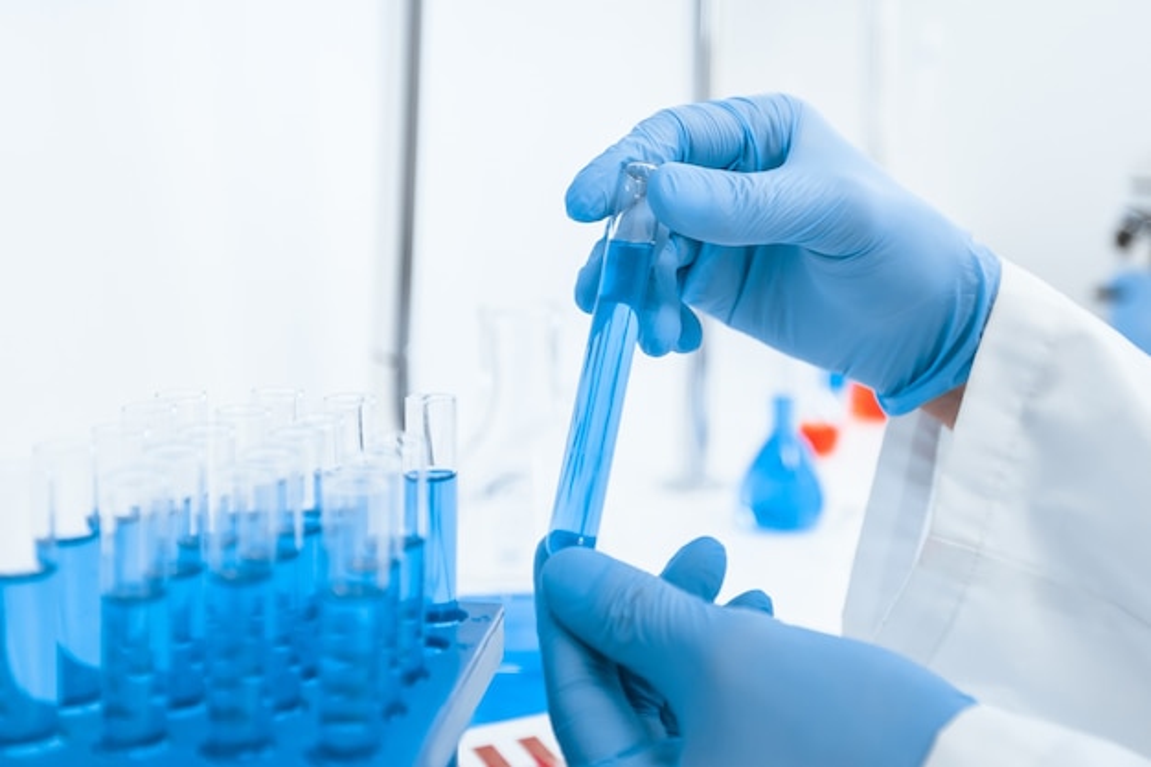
<question>is the blue nitrile glove at (798, 247) thinner than 13 centimeters across</question>
<answer>Yes</answer>
<question>Give me the direct distance from the blue nitrile glove at (798, 247) to the glass test tube at (607, 365). Use cm.</question>
<answer>14.2</answer>
<question>Distance from camera: which is greater, the glass test tube at (607, 365) or the blue nitrile glove at (798, 247)?</question>
<answer>blue nitrile glove</answer>
<question>What is the longest dimension of the glass test tube at (607, 365)? Use cm.</question>
<answer>12.9</answer>
<question>To grasp the glass test tube at (607, 365), what opening width is needed? Use cm.</question>
<answer>1.5</answer>
